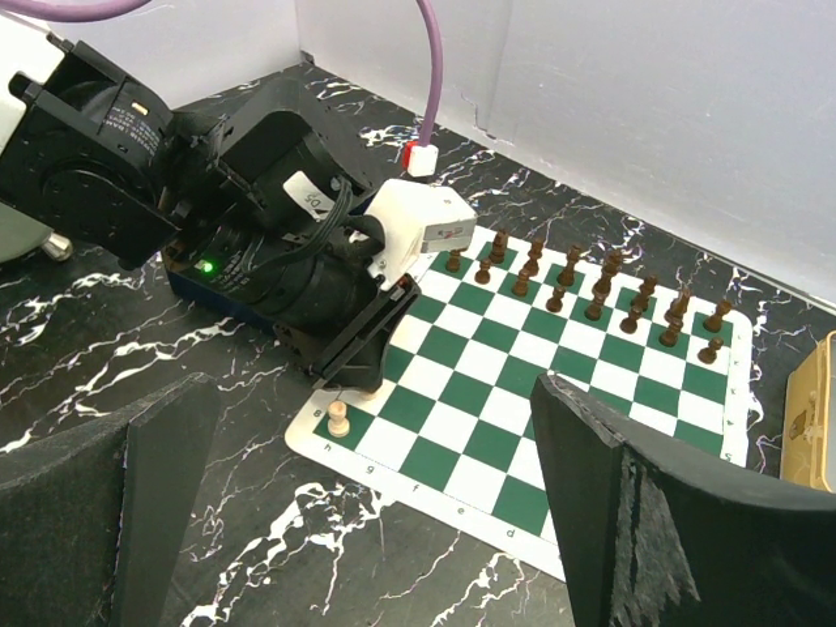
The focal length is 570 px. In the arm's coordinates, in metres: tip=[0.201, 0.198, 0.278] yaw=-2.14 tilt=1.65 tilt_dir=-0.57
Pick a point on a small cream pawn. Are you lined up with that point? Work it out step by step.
Small cream pawn: pixel (336, 412)
Spot straight below the gripper: below the picture
Offset right in the picture ≈ -0.030 m
Offset up in the picture ≈ 0.158 m
Picture right, in the arm's axes = (cos(yaw), sin(yaw)) = (cos(-2.14), sin(-2.14)) = (-0.539, -0.842)
Picture up, in the arm's axes = (-sin(yaw), cos(yaw)) = (0.842, -0.539)
Move = offset right × picture right + offset up × picture up = -0.030 × (-0.539, -0.842) + 0.158 × (0.842, -0.539) = (0.149, -0.060) m
Goal = tip + move = (0.201, 0.198) + (0.149, -0.060) = (0.350, 0.138) m
Length of the move = √(0.149² + (-0.060)²) = 0.161 m
Lined up (within 0.02 m)? 0.161 ≥ 0.02, so no
